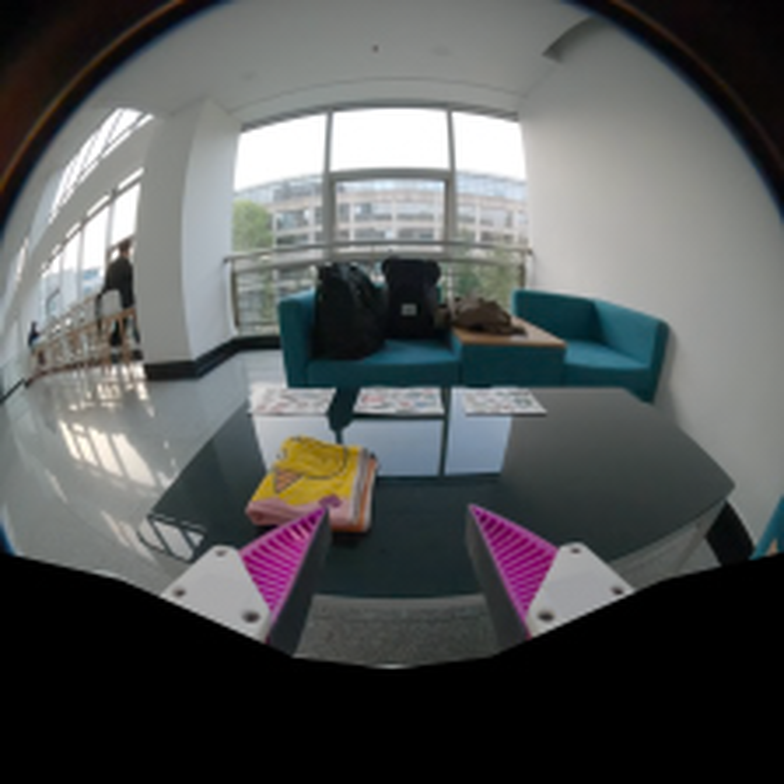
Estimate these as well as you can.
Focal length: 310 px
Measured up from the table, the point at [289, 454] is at 4.6 centimetres.
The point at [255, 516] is 1.9 centimetres above the table.
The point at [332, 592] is 0.0 centimetres above the table.
